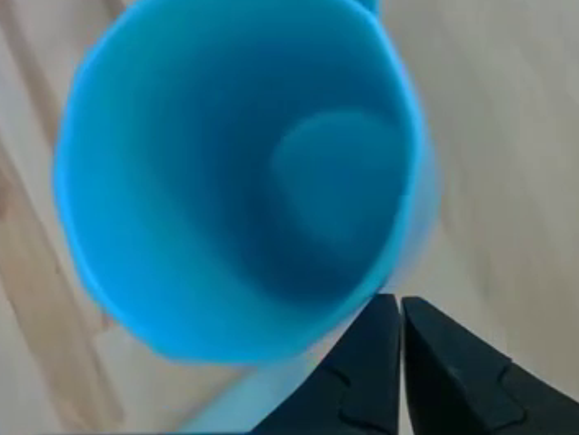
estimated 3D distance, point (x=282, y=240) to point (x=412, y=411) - 10.3 cm.
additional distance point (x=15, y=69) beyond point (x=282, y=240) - 15.1 cm.
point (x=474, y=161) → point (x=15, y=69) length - 28.2 cm.
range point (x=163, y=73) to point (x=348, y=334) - 9.0 cm.
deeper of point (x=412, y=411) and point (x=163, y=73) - Point (x=163, y=73).
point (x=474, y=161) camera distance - 18.7 cm.
